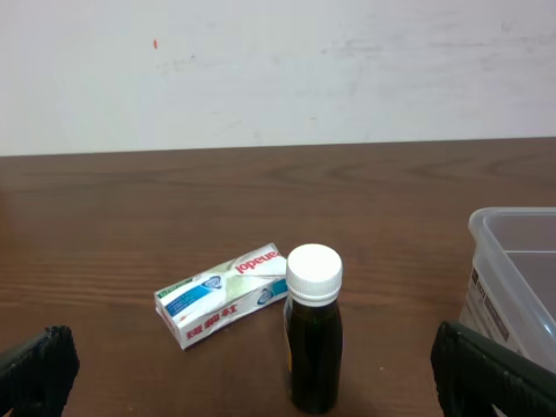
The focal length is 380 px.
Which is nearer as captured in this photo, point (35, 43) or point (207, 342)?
point (207, 342)

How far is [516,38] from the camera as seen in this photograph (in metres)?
0.536

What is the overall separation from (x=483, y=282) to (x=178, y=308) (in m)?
0.210

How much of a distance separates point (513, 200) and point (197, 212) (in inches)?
14.70

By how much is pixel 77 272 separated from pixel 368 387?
293mm

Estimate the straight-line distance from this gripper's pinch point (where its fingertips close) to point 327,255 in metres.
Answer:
0.117

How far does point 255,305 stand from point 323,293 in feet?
0.423

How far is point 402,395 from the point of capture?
10.07 inches

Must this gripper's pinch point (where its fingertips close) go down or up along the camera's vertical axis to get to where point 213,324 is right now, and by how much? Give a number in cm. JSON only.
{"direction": "down", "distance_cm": 5.7}

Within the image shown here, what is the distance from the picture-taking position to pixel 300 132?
61.1 cm

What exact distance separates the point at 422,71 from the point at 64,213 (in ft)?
1.755

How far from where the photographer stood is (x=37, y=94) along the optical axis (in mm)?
585

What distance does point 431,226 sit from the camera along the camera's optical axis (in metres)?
0.421

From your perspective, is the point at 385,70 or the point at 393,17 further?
the point at 385,70

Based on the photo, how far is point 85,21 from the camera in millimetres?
527

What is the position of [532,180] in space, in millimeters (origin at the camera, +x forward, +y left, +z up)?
(502, -319, 36)

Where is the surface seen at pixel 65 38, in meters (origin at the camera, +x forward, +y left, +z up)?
(0.539, 0.322, 0.257)

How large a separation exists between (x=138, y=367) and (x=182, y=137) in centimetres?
42.5

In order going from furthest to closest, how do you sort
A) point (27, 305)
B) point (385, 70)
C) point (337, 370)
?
point (385, 70), point (27, 305), point (337, 370)

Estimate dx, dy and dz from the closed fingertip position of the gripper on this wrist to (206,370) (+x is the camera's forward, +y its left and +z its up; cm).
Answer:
(17.7, 4.3, -8.5)

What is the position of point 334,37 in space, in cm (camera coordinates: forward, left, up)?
(53.6, -7.7, 24.0)

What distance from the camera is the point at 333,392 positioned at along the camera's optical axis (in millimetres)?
239

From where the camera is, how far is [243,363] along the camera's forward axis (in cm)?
27.8

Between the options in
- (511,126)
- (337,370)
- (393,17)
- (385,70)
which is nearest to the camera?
(337,370)

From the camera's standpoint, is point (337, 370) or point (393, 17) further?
point (393, 17)

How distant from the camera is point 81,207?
48.1cm

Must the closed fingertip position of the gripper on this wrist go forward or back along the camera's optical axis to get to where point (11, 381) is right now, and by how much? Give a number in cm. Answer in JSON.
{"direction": "back", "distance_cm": 2.8}
